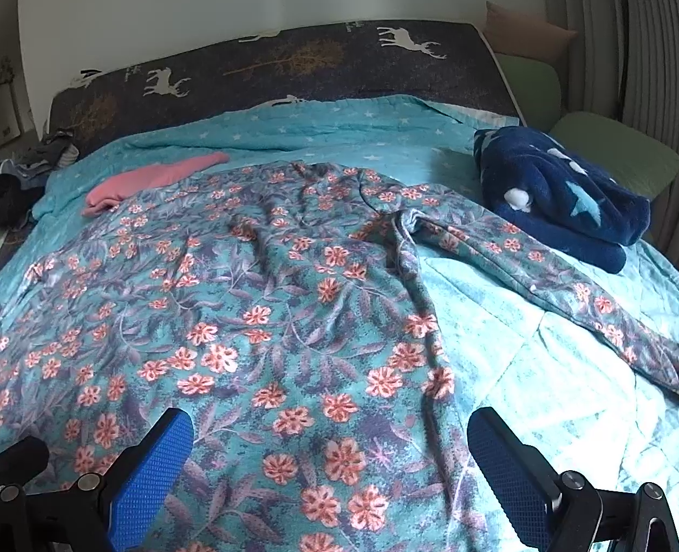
- What is the depth value of the spot at (406,131) (m)?
- ~0.860 m.
- Which is further into the scene, the spot at (378,413) or the spot at (371,282)?
- The spot at (371,282).
- So how far away from us is the spot at (525,257) in this picture (m)?
- ~0.255 m.
- Say which is nearer to the lens: the spot at (376,437) or the spot at (591,153).
- The spot at (376,437).
- Could you estimate how far the spot at (377,288) is from the camera (m)?
- ~0.219 m.
- Checking: how far is the spot at (377,288) from the spot at (406,131) (m)?
- ~0.779 m.
